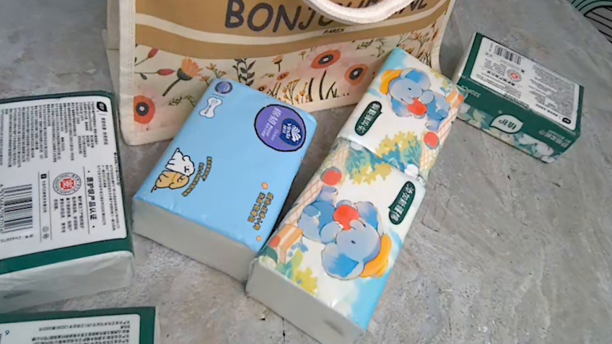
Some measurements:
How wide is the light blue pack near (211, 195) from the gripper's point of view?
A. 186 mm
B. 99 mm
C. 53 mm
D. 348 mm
B

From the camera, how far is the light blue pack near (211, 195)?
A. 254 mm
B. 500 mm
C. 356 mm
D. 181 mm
C

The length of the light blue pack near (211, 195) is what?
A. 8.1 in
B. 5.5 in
B

